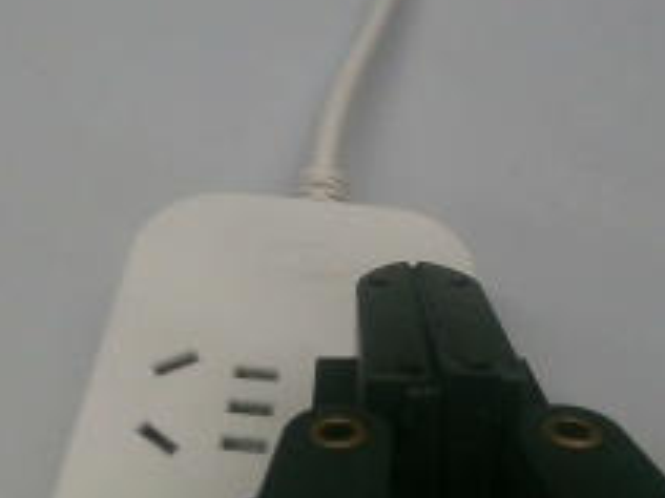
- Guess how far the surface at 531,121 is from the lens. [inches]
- 8.2 inches
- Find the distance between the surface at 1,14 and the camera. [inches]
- 8.7 inches
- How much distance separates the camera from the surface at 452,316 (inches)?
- 3.4 inches
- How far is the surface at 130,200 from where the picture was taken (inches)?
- 7.1 inches
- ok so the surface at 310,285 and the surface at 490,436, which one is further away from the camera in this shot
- the surface at 310,285
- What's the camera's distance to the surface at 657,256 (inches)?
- 7.1 inches
